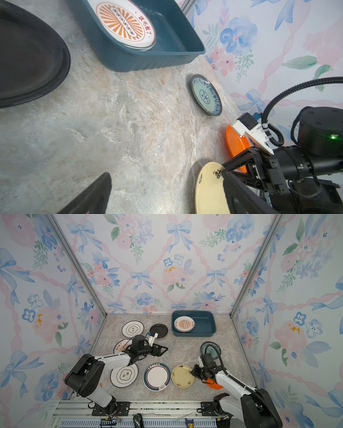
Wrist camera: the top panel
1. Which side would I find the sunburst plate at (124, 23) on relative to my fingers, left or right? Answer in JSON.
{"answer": "left"}
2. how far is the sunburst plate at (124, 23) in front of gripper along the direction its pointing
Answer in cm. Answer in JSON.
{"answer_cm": 27.7}
